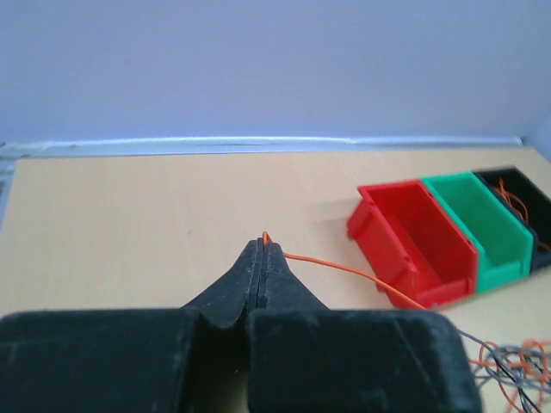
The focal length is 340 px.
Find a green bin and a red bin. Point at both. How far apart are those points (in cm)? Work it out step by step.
Green bin: at (502, 240), depth ≈ 52.6 cm
Red bin: at (414, 247), depth ≈ 52.9 cm
Offset across the image ≈ 13.9 cm
Depth offset = 52.9 − 52.6 = 0.3 cm
Total distance = √(offset across the image² + depth offset²) = √(13.9² + 0.3²) = 13.9 cm
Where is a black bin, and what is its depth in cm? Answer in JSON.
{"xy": [517, 184], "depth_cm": 60.3}
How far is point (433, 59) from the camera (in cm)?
59.8
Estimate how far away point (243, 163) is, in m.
0.57
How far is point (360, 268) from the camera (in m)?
0.48
